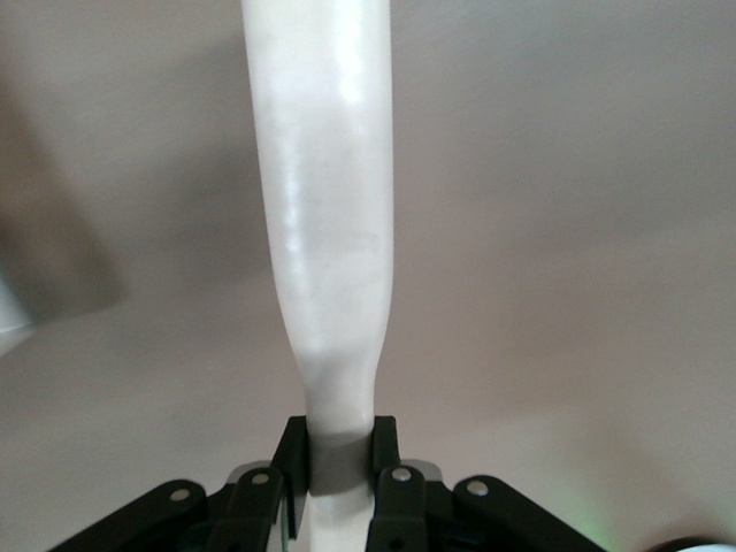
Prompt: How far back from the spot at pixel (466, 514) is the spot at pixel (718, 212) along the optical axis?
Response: 0.229 metres

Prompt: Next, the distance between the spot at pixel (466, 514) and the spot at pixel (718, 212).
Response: 0.348 metres

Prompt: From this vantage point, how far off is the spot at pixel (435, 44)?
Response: 0.276 metres

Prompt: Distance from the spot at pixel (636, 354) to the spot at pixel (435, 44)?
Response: 0.306 metres

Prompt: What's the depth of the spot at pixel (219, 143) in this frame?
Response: 0.294 metres

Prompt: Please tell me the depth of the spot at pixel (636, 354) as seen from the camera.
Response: 0.385 metres

